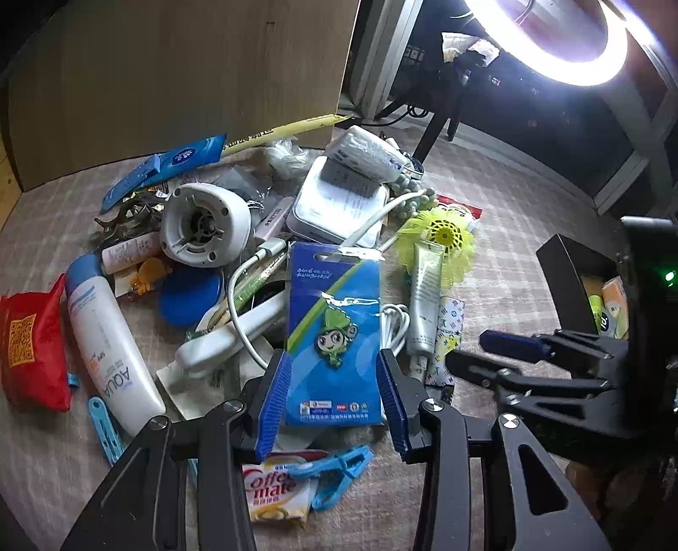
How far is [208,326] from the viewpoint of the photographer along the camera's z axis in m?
0.141

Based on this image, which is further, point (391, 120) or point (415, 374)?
point (391, 120)

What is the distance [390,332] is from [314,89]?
0.251m

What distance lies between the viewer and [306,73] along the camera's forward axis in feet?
0.658

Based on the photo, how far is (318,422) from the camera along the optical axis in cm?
13.0

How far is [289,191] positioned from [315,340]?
139 mm

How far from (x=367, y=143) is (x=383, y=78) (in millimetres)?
223

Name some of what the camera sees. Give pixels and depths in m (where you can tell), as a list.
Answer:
- wooden board (178, 81)
- blue clothes peg (334, 471): 0.127 m
- ring light (550, 38)
- red pouch (29, 343)
- white AQUA bottle (110, 343)
- blue carded cartoon pin pack (334, 335): 0.145 m

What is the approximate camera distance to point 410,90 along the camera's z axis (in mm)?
323

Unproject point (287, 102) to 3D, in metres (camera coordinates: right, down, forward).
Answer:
(-0.051, -0.198, 0.224)

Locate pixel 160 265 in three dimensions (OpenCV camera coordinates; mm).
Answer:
(-126, -16, 157)

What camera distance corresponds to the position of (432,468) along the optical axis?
5.0 cm

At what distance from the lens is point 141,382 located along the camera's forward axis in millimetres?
118

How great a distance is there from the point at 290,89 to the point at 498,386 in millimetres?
310

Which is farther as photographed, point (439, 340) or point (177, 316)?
point (439, 340)

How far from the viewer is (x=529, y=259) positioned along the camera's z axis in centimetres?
27.0

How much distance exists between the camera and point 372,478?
13.6cm

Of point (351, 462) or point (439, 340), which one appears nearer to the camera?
point (351, 462)
